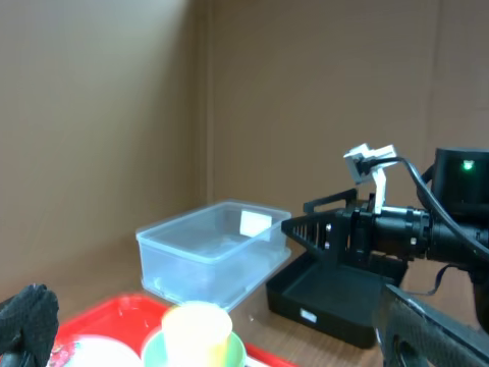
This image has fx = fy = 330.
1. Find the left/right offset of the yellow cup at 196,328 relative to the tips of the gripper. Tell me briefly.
20 mm to the left, approximately.
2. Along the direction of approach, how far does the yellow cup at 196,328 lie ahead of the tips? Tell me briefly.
182 mm in the pointing direction.
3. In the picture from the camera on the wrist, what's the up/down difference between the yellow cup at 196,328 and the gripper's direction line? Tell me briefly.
226 mm down.
